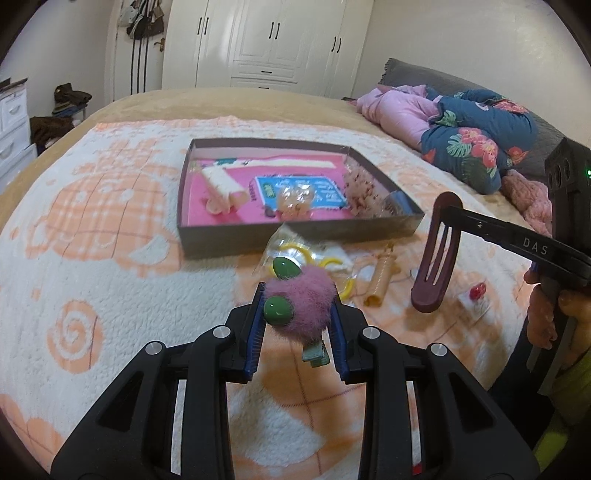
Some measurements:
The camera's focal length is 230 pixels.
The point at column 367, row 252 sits 25.0 cm from the camera.
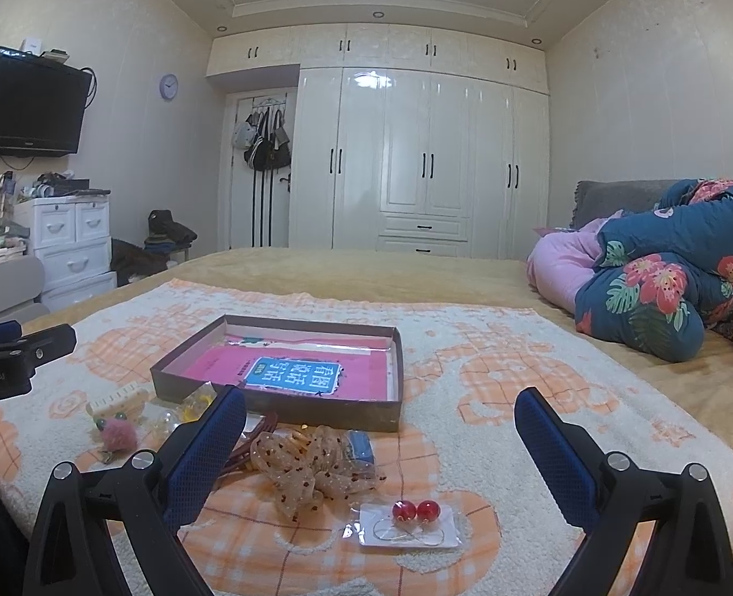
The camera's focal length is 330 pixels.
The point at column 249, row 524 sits 18.8 cm from the camera.
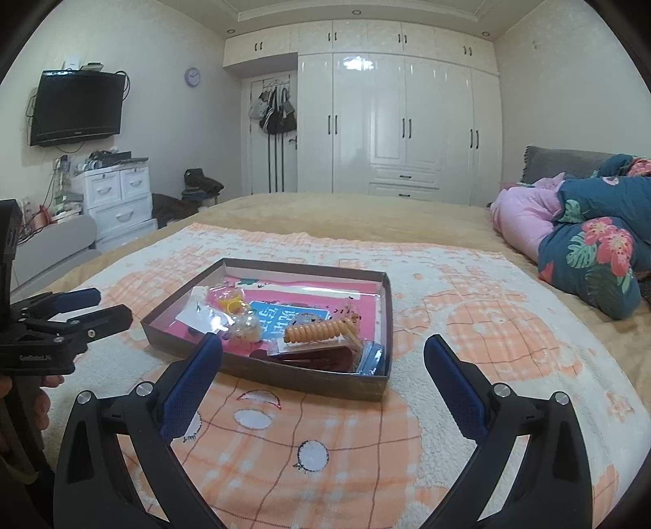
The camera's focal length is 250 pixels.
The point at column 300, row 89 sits 225.9 cm from the camera.
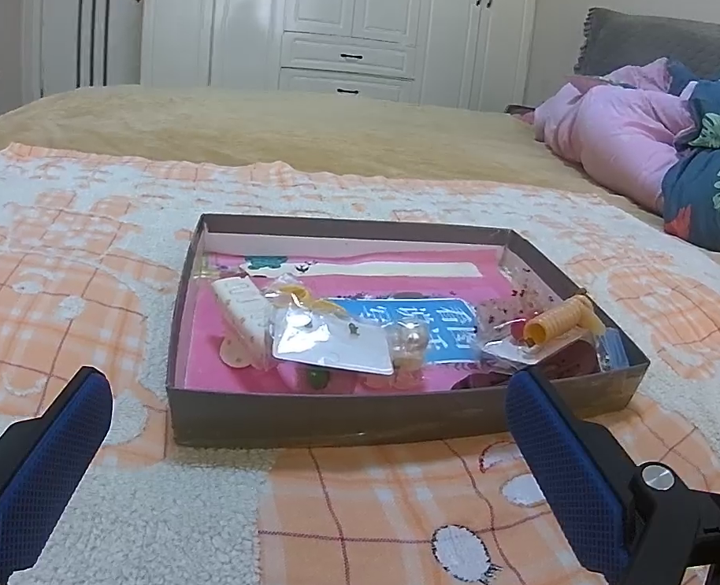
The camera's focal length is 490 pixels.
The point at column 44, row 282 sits 31.6 cm from the camera.
